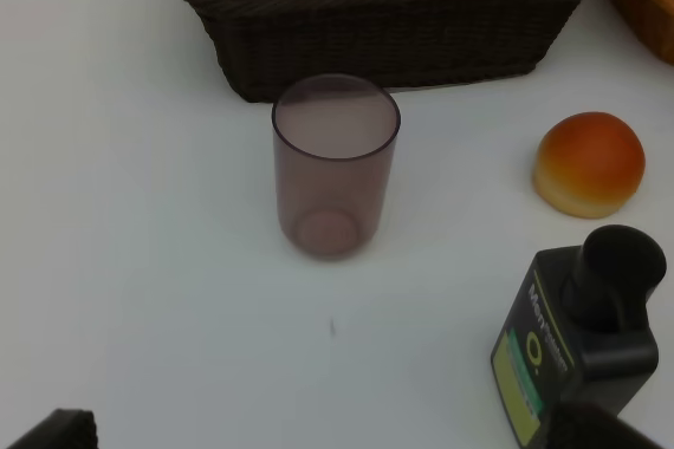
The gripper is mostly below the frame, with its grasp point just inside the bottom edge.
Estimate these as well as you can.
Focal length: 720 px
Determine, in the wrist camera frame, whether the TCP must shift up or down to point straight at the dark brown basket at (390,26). up
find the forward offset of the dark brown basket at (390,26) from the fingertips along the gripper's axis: 15.3 inches
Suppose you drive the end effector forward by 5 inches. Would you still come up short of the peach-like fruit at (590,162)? yep
